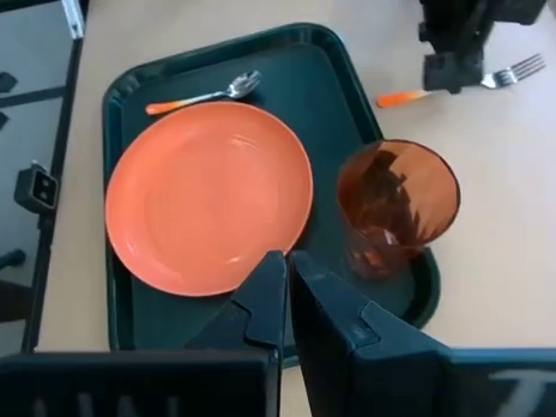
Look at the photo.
What is the Euclidean distance between pixel x=257, y=40 and pixel x=502, y=163?
1: 0.766 m 2: 0.377 m
2
What is the Euclidean distance between pixel x=235, y=189 and pixel x=327, y=150?
1: 0.187 m 2: 0.129 m
2
What is the Euclidean distance between pixel x=56, y=62 and pixel x=351, y=322?
1: 2.065 m 2: 1.260 m
1
Of pixel x=257, y=40 and pixel x=327, y=150, which sits deeper in the scene?
1: pixel x=327, y=150 2: pixel x=257, y=40
2
What's the depth of pixel x=502, y=163 in this frame?
1: 0.783 m 2: 0.470 m
2
